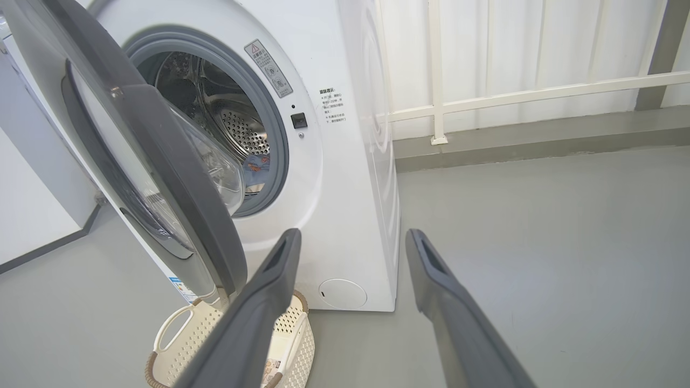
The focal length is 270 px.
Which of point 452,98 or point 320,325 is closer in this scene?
point 320,325

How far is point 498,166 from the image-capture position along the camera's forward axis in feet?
3.47

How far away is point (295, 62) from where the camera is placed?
1.123 ft

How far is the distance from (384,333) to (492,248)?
1.215ft

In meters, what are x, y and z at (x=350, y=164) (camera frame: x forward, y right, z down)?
(0.402, 0.010, -0.040)

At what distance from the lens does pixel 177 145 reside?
214 mm

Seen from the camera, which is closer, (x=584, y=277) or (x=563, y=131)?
(x=584, y=277)

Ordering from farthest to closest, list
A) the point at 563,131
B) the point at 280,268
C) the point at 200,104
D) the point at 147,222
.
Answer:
the point at 563,131 > the point at 200,104 > the point at 147,222 > the point at 280,268

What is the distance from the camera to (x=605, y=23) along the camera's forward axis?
0.87m

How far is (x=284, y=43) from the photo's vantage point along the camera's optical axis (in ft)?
1.09

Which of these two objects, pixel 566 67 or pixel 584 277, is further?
pixel 566 67

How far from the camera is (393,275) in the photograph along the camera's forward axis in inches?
22.22

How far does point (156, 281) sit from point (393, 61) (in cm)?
117.5

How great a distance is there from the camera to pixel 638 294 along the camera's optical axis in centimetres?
49.4

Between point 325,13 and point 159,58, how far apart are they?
311mm

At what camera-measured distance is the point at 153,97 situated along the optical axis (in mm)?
207

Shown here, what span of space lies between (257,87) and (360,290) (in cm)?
42.2

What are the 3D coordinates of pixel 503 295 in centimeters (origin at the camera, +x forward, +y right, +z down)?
(56.8, 34.8, 22.8)

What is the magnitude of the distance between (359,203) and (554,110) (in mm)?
1145

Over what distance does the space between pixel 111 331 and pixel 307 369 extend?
2.155 feet

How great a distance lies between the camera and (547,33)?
36.33 inches

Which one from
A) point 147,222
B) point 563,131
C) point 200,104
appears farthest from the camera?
point 563,131

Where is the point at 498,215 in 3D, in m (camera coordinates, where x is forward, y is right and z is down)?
(0.804, 0.473, 0.075)
